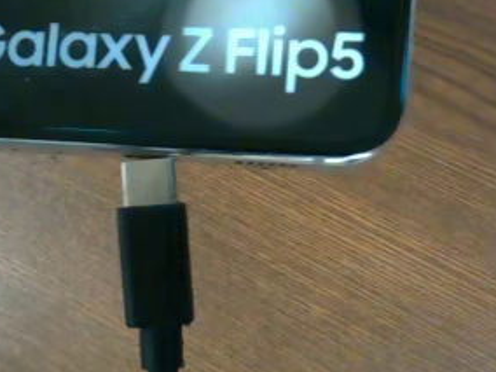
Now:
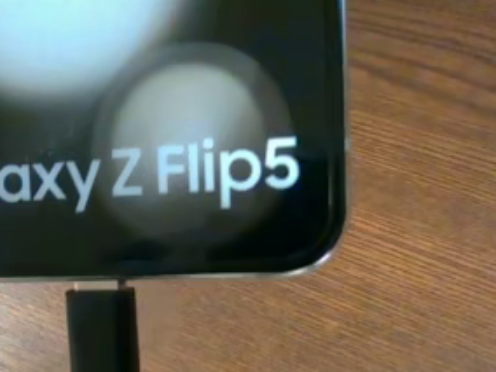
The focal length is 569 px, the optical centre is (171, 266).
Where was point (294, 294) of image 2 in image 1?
[285, 277]
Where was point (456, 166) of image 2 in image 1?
[454, 173]
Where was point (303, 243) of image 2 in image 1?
moved
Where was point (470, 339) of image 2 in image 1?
[447, 338]
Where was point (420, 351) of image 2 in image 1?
[399, 345]
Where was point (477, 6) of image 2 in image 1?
[491, 24]
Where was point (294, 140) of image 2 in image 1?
moved
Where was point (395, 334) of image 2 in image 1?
[377, 326]
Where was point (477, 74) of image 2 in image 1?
[483, 88]
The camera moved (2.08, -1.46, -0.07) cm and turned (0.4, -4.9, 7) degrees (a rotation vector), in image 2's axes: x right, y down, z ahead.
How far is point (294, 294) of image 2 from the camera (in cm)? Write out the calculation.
In image 1: (285, 277)
Lens distortion: small
Corrected for the turn = (285, 277) rotated by (-0.4, 4.9, -7) degrees = (337, 264)
Shift in x = 337 - 294 = 43 px
Pixels from centre = 337 - 171 = 166 px
Depth = (focal length × move right - pixels from centre × move ahead) / shift = (569 × 2.08 - 166 × (-0.07)) / 43 = (1183.52 - (-11.62)) / 43 = 1195.14 / 43 = 27.8 cm
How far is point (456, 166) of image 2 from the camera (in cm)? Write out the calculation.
In image 1: (454, 173)
Lens distortion: small
Corrected for the turn = (454, 173) rotated by (-0.4, 4.9, -7) degrees = (503, 134)
Shift in x = 503 - 456 = 47 px
Pixels from centre = 503 - 171 = 332 px
Depth = (focal length × move right - pixels from centre × move ahead) / shift = (569 × 2.08 - 332 × (-0.07)) / 47 = (1183.52 - (-23.24)) / 47 = 1206.76 / 47 = 25.7 cm
